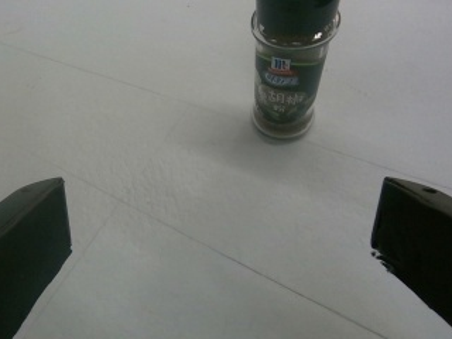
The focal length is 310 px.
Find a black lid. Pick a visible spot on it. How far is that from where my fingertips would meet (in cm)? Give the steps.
Where the fingertips would meet: pixel (215, 187), depth ≈ 11.2 cm
Black lid: pixel (288, 17), depth ≈ 13.6 cm
Forward = object depth - fingertip depth = 13.6 - 11.2 = 2.4 cm
Right of the fingertips ≈ 3.5 cm
Down from the fingertips ≈ -7.4 cm
Total distance = √(forward² + right² + down²) = √(2.4² + 3.5² + (-7.4)²) = 8.5 cm
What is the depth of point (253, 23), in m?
0.15
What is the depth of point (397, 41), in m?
0.24
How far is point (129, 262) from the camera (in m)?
0.18
